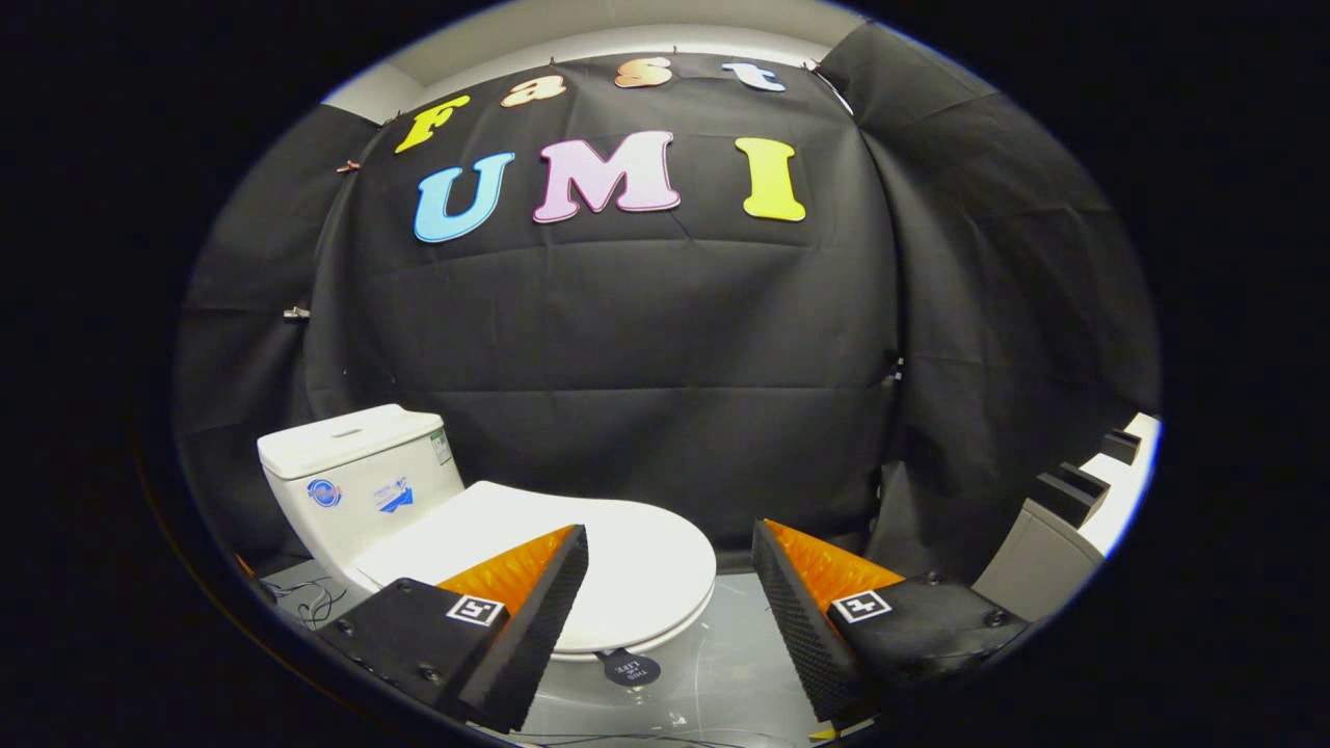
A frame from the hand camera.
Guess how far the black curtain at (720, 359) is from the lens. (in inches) 29.6 inches
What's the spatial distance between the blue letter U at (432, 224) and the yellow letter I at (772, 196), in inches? 36.2 inches
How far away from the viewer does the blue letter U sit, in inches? 26.2 inches
